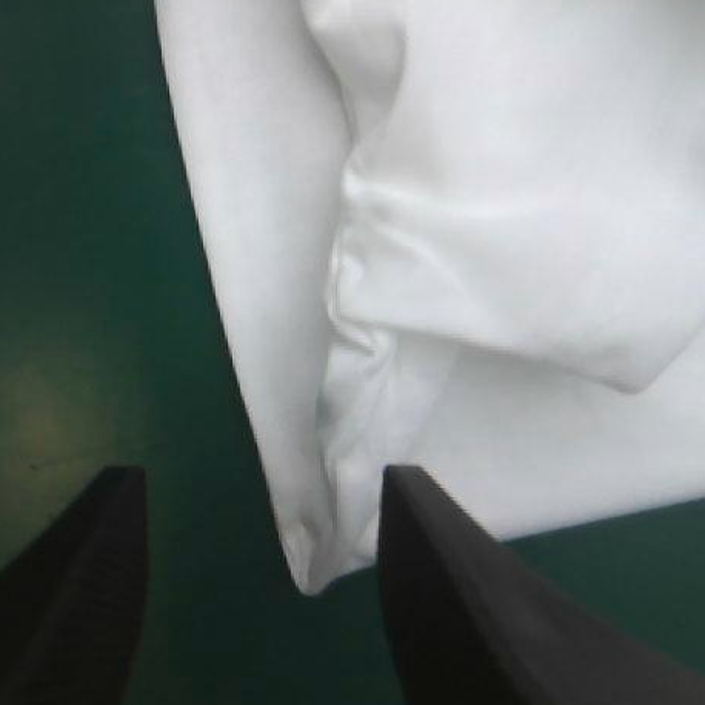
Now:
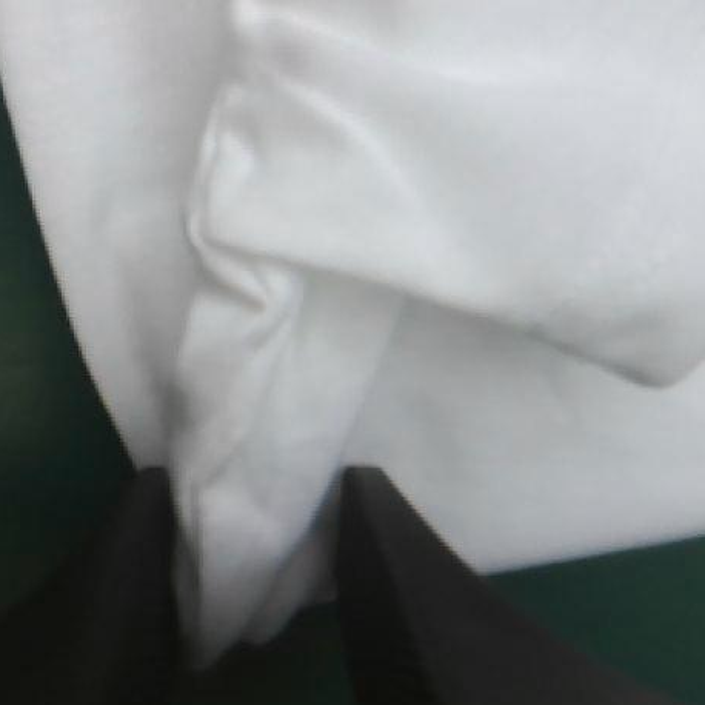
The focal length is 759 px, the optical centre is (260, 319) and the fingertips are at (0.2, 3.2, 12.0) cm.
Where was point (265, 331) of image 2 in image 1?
[375, 367]
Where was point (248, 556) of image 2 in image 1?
[365, 504]
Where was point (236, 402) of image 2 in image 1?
[358, 408]
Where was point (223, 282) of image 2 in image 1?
[349, 339]
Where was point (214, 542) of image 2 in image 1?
[345, 493]
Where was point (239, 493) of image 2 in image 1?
[361, 464]
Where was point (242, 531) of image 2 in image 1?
[362, 488]
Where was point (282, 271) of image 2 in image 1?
[383, 332]
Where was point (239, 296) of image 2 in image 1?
[359, 347]
